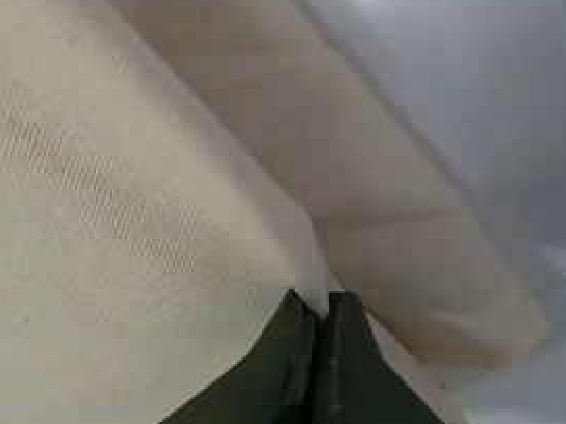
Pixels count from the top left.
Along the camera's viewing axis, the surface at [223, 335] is 18.9 cm out.
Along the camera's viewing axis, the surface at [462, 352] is 17.0 cm out.
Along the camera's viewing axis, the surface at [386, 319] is 17.1 cm out.
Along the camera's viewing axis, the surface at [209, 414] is 8.9 cm out.
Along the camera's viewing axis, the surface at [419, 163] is 15.3 cm out.
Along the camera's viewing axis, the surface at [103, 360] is 20.2 cm out.
